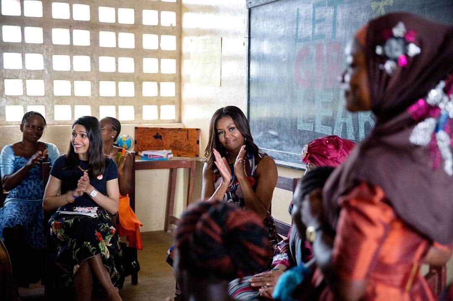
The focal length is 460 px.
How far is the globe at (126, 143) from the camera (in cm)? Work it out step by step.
Edges: (116, 142), (133, 142)
True size ≈ 18.7 cm
Size in pixels = 133 - 116 = 17 px
Depth = focal length · true size / size in pixels = 460 · 18.7 / 17 = 506.0 cm
